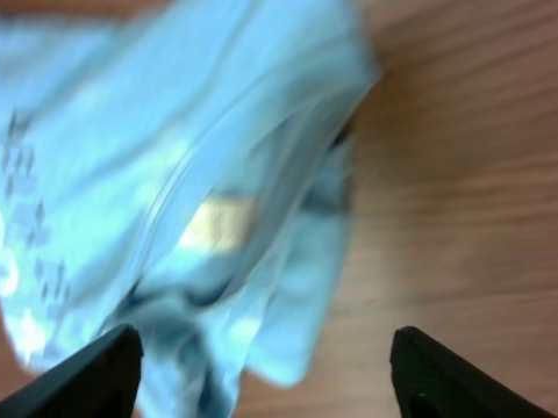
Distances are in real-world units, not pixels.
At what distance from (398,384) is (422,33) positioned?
0.481 ft

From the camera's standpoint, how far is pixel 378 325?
9.62 inches

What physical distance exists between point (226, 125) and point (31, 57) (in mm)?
116

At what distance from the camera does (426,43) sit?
170mm

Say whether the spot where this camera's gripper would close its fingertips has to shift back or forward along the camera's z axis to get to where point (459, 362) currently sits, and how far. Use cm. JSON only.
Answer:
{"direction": "back", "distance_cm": 2.2}

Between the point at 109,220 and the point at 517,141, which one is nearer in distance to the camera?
the point at 517,141

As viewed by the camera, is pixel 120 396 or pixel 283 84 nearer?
pixel 120 396

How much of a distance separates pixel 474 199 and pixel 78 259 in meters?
0.236

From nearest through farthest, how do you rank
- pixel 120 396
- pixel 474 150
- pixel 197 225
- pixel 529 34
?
1. pixel 120 396
2. pixel 529 34
3. pixel 474 150
4. pixel 197 225

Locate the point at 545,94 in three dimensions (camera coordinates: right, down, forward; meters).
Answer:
(0.118, -0.051, 0.170)

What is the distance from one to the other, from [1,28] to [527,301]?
32.8 centimetres

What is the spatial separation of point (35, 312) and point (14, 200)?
83 mm

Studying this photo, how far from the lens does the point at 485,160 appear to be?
188 mm

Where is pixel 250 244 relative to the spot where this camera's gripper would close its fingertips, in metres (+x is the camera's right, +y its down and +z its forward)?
(-0.012, -0.015, 0.115)

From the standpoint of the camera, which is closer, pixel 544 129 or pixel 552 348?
pixel 544 129

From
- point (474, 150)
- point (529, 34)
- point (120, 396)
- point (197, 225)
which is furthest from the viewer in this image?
point (197, 225)

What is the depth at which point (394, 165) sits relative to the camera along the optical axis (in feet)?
0.644

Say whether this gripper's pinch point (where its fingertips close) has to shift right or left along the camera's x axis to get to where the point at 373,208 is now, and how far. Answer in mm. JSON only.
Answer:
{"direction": "right", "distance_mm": 56}

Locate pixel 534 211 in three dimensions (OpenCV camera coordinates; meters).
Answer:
(0.129, 0.001, 0.194)

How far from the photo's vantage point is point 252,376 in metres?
0.289

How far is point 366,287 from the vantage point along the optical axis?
23.3 centimetres

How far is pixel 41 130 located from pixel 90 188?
43 mm

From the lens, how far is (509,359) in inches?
9.32

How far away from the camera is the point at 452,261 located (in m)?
0.215

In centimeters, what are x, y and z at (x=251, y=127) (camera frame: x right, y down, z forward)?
(-1.4, -4.1, 18.8)

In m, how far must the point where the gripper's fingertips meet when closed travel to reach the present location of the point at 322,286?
0.138

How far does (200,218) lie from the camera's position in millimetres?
209
